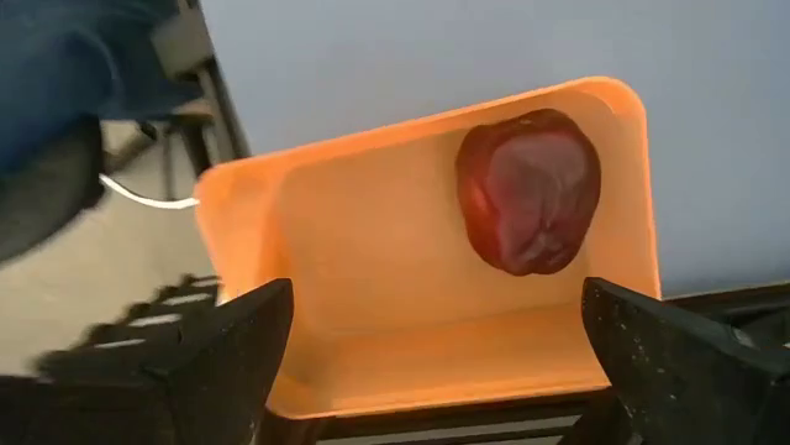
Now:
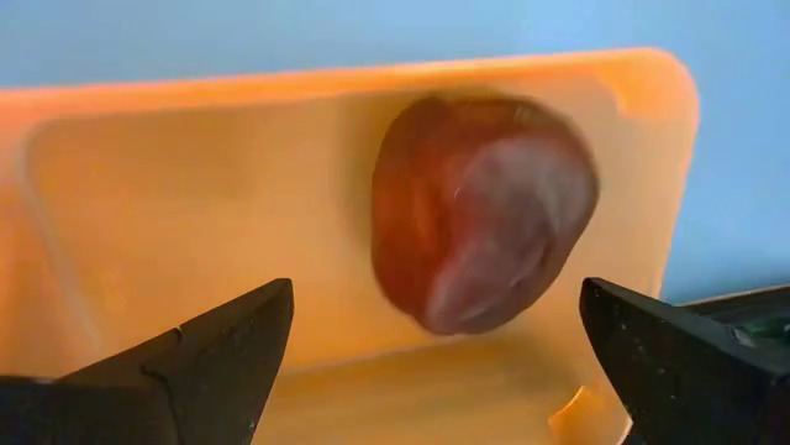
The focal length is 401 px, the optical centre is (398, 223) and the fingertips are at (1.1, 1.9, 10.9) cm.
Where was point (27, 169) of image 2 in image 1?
[283, 196]
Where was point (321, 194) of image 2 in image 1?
[431, 197]
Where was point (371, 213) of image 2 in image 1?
[460, 206]
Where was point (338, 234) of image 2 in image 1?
[445, 222]
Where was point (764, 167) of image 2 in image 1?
out of view
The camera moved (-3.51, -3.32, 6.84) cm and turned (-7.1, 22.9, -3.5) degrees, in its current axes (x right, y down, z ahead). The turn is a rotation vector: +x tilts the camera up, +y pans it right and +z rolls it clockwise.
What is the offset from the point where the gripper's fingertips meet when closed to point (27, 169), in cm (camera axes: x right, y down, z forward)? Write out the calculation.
In image 1: (283, 196)
Lens distortion: small
Without the rotation = (283, 196) rotated by (7.1, -22.9, 3.5) degrees = (74, 117)
Parallax in y = 117 - 169 = -52 px
Pixels from centre = 117 - 223 = -106 px
Depth = (focal length * move down - pixels from centre * move ahead) / parallax = (401 * (-3.32) - (-106) * 6.84) / (-52) = (-1331.32 - (-725.04)) / (-52) = -606.28 / (-52) = 11.7 cm
Right of the camera ~ -11.0 cm
Down from the camera ~ -1.6 cm
Offset = (right, down, depth) - fingertips = (-11.0, -1.6, 11.7) - (1.1, 1.9, 10.9) = (-12.1, -3.5, 0.8) cm
Is that point where the fingertips would close? no
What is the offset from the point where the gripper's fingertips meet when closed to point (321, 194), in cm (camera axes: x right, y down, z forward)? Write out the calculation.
In image 1: (431, 197)
Lens distortion: small
Without the rotation = (431, 197) rotated by (7.1, -22.9, 3.5) degrees = (269, 140)
Parallax in y = 140 - 194 = -54 px
Pixels from centre = 140 - 223 = -83 px
Depth = (focal length * move down - pixels from centre * move ahead) / parallax = (401 * (-3.32) - (-83) * 6.84) / (-54) = (-1331.32 - (-567.72)) / (-54) = -763.6 / (-54) = 14.1 cm
Right of the camera = (x - centre x) * depth / focal length = (321 - 398) * 14.1 / 401 = -2.7 cm
Down from the camera = (y - centre y) * depth / focal length = (194 - 223) * 14.1 / 401 = -1.0 cm
Offset = (right, down, depth) - fingertips = (-2.7, -1.0, 14.1) - (1.1, 1.9, 10.9) = (-3.8, -2.9, 3.2) cm
Is that point where the fingertips would close? no
